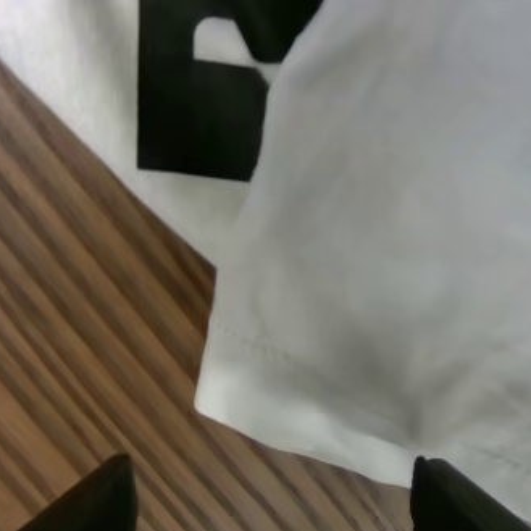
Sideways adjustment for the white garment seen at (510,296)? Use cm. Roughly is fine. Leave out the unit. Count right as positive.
5

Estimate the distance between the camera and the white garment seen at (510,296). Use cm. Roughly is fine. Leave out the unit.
11

